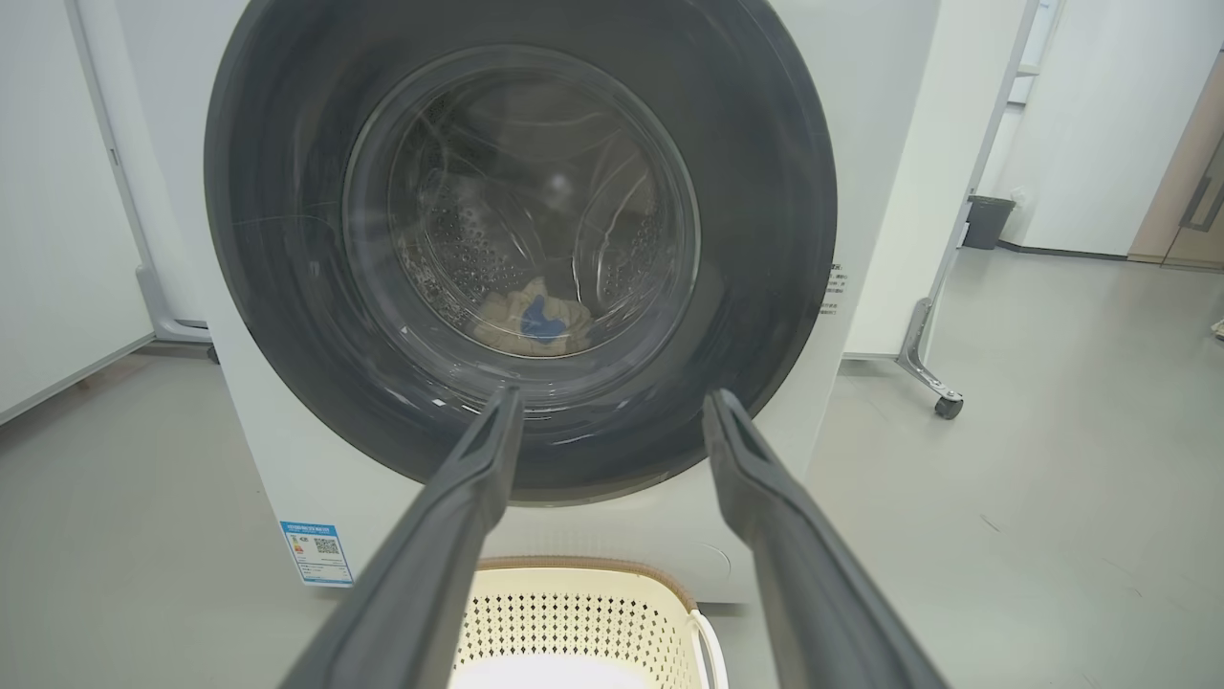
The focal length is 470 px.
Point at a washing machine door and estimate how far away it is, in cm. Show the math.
Location: (288, 288)
Endpoints: (217, 253), (832, 253)
Size in the image = 832 − 217 = 615 px
Real size ≈ 46.2 cm
Depth = focal length × real size / size in the image = 470 × 46.2 / 615 = 35.3 cm
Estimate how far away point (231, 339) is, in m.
0.426
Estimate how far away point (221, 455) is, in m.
0.846
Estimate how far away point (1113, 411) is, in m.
1.141
